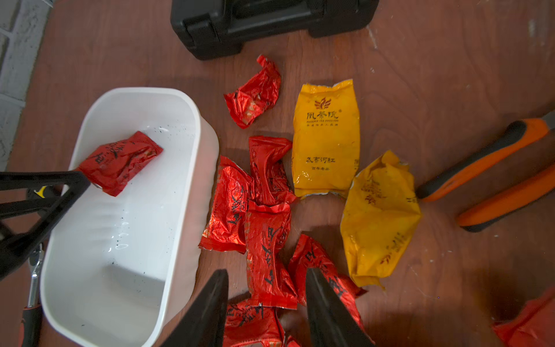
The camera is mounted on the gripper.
To center the orange-handled pliers on the gripper's axis, what sideways and vertical motion is required, in centimeters?
Answer: 17.1 centimeters right, then 1.4 centimeters up.
Do you need to move left to be aligned with the red tea bag near (x=116, y=162)? Yes or no?
Answer: Yes.
How far does the arm still need to advance before the fingertips are even with the red tea bag near (x=116, y=162), in centimeters?
Answer: Around 15.5 centimeters.
How far is the white plastic storage box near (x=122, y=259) from my fingertips, in centimeters?
Answer: Around 26.3 centimeters.
